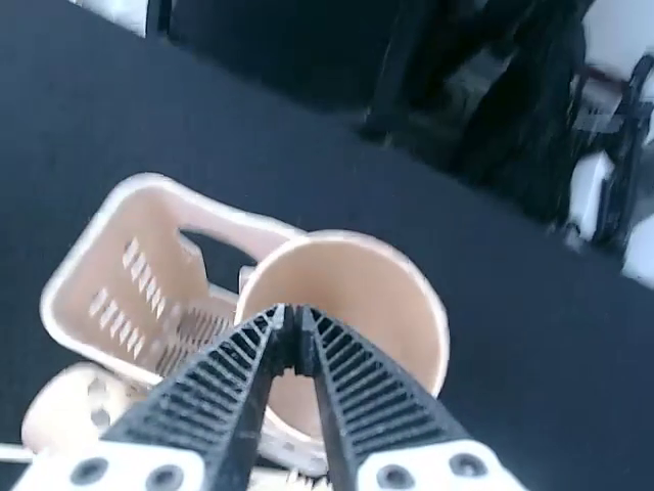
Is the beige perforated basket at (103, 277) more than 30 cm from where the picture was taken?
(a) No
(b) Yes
(a) No
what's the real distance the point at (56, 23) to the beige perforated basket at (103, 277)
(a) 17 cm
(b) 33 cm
(b) 33 cm
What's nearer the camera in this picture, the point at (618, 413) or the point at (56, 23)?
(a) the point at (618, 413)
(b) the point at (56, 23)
(a) the point at (618, 413)
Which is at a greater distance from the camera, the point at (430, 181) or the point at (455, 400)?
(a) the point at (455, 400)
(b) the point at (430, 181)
(b) the point at (430, 181)
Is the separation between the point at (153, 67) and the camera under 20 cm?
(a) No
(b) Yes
(a) No
